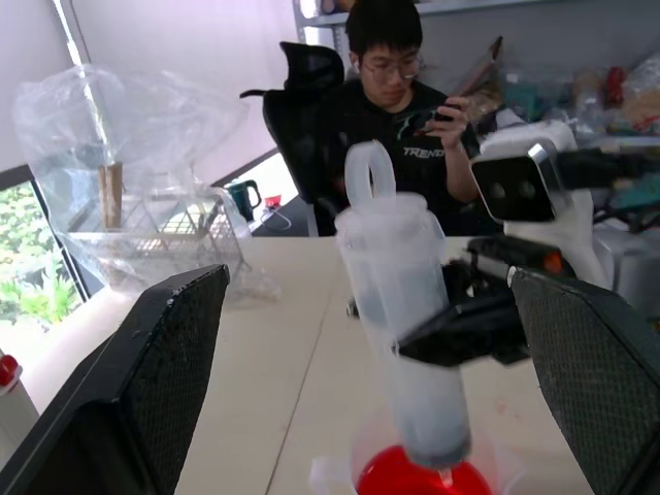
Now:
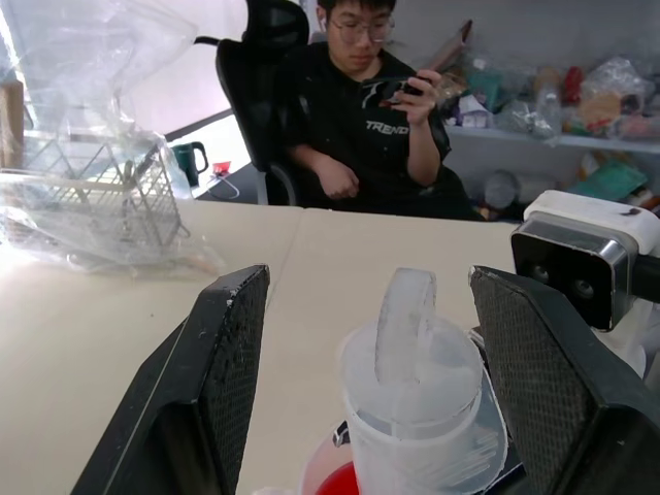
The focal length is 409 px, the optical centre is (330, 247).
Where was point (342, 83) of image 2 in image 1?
[378, 116]
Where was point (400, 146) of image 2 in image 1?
[438, 168]
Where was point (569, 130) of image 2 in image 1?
[614, 131]
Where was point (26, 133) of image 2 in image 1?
[122, 199]
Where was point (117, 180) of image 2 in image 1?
[190, 229]
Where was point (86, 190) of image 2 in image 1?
[168, 240]
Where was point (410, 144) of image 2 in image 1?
[447, 165]
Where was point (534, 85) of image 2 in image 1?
[572, 90]
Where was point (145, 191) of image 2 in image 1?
[215, 236]
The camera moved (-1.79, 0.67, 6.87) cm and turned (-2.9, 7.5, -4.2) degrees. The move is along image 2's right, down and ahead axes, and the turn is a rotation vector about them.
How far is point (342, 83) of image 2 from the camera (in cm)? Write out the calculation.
Same point in image 1: (378, 116)
Lens distortion: small
With the camera's turn undone = (378, 116) rotated by (2.9, -7.5, 4.2) degrees = (335, 96)
Shift in y = 96 − 83 = 13 px
Pixels from centre = 96 − 247 = -151 px
Depth = (focal length × move down − pixels from centre × move ahead) / shift = (409 × 0.67 − (-151) × 6.87) / 13 = (274.03 − (-1037.37)) / 13 = 1311.4 / 13 = 100.9 cm
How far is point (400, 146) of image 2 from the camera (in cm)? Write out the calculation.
Same point in image 1: (438, 168)
Lens distortion: small
With the camera's turn undone = (438, 168) rotated by (2.9, -7.5, 4.2) degrees = (389, 155)
Shift in x = 389 − 400 = -11 px
Pixels from centre = 389 − 330 = 59 px
Depth = (focal length × move right − pixels from centre × move ahead) / shift = (409 × (-1.79) − 59 × 6.87) / (-11) = (-732.11 − 405.33) / (-11) = -1137.44 / (-11) = 103.4 cm
